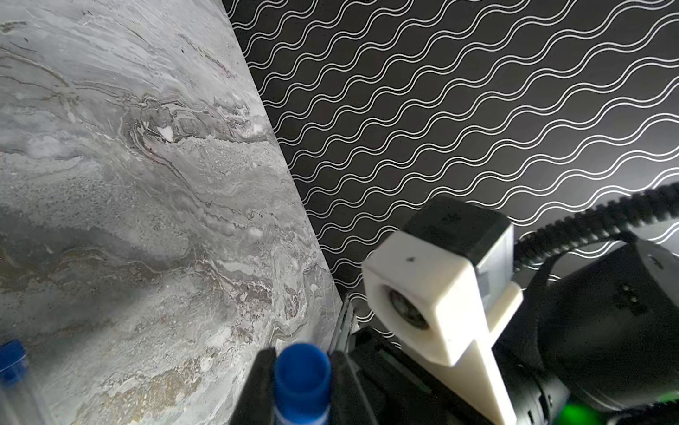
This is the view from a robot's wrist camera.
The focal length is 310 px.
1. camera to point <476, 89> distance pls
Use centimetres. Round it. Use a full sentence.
The depth of point <476, 89> is 56 cm.
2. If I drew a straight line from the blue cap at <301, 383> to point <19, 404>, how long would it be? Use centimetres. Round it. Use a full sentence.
Taking depth into account, the blue cap at <301, 383> and point <19, 404> are 21 cm apart.
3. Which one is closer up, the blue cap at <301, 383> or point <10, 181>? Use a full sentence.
Between the blue cap at <301, 383> and point <10, 181>, the one more in the foreground is the blue cap at <301, 383>.
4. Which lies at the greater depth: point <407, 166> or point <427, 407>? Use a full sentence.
Of point <407, 166> and point <427, 407>, the one farther from the camera is point <407, 166>.
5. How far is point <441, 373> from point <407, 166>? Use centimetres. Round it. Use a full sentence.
The Euclidean distance from point <441, 373> to point <407, 166> measures 51 cm.
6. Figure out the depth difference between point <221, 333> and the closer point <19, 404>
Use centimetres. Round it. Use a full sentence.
Relative to point <19, 404>, point <221, 333> is further back by 17 cm.
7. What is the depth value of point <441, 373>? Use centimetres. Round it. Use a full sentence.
The distance from the camera to point <441, 373> is 14 cm.
